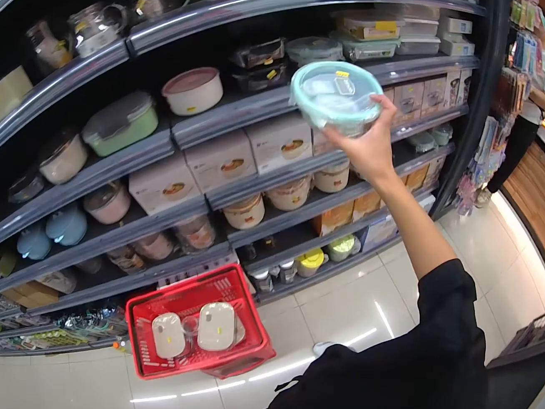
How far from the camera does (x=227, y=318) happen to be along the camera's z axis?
0.86m

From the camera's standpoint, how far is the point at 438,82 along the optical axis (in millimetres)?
743

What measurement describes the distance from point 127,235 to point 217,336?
47.1 cm

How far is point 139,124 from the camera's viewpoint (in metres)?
0.50

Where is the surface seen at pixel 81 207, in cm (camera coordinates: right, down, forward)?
(-59.9, 0.8, 65.5)

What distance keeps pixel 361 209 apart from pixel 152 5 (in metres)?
1.10

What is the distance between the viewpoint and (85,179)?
1.613 ft

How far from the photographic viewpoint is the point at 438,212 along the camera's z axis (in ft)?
4.85

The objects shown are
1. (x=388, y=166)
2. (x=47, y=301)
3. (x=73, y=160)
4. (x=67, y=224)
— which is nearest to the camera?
(x=388, y=166)

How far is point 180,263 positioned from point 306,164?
58.5cm

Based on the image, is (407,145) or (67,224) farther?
(407,145)

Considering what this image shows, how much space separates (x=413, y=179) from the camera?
116.5cm

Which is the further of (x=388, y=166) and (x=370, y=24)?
(x=370, y=24)

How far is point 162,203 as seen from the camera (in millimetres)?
683

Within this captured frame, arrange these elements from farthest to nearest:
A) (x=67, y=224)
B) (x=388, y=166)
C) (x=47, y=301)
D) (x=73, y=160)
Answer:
1. (x=47, y=301)
2. (x=67, y=224)
3. (x=73, y=160)
4. (x=388, y=166)

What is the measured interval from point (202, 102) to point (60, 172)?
0.39 metres

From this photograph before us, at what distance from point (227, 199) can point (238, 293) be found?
0.47 metres

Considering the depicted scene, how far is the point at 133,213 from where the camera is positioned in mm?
712

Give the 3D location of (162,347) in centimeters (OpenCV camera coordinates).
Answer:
(-41.5, 57.2, 83.7)

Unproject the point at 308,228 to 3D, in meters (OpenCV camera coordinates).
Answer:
(0.185, 0.124, 1.323)

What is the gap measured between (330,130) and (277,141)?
0.32 m

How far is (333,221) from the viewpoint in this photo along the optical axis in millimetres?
1121
